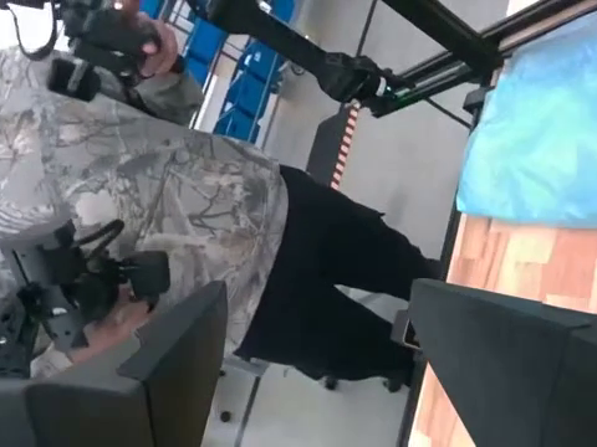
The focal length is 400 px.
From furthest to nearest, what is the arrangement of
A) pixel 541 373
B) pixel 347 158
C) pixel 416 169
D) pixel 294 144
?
pixel 294 144 > pixel 347 158 > pixel 416 169 > pixel 541 373

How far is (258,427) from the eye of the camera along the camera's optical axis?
225.6 cm

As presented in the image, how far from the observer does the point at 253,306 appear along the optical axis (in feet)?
2.594

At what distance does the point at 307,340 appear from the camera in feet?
2.985

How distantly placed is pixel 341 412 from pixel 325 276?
1058 mm

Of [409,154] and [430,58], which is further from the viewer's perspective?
[409,154]

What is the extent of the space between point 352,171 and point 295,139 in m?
1.104

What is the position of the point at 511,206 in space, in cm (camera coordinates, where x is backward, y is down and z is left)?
(-51.7, -2.1, -26.8)

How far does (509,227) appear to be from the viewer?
529 mm

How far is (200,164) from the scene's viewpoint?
0.742 meters

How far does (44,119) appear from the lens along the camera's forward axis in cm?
60.7

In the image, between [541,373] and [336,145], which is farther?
[336,145]

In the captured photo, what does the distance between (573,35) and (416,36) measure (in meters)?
2.086

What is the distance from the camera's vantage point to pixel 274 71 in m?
3.887

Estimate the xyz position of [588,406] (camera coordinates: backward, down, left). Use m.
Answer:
(-0.060, 0.027, -0.042)

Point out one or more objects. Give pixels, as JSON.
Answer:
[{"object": "camouflage hoodie", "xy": [117, 186]}]

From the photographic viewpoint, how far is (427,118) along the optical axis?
2038mm

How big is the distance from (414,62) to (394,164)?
2.092ft
